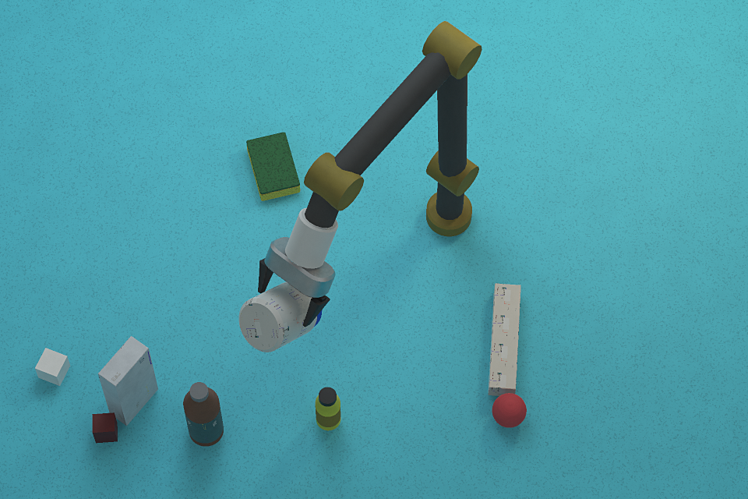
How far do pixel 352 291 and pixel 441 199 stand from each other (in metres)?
0.225

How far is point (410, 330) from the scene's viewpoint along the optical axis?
355.4 cm

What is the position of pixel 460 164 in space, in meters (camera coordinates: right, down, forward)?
(0.146, -0.143, 3.428)

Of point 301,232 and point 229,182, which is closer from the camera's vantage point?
point 301,232

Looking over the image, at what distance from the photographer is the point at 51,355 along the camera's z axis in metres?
3.486

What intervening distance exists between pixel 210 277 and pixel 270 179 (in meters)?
0.209

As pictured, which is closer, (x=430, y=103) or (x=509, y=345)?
(x=509, y=345)

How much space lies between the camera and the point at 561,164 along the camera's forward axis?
12.147 ft

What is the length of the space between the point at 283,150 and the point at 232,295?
28.8 cm

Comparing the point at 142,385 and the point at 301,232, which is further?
the point at 142,385

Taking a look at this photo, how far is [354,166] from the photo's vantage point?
3.071 metres

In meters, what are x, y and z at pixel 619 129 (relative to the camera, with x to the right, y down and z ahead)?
(0.448, -0.220, 3.736)

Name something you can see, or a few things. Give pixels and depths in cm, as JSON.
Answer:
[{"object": "box", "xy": [128, 380], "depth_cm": 335.4}]

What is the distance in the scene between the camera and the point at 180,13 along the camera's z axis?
3.841 m

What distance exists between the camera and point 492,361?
11.452ft

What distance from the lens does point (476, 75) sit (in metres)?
3.785

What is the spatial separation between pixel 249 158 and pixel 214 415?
55.4cm

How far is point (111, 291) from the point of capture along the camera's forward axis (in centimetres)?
358.4
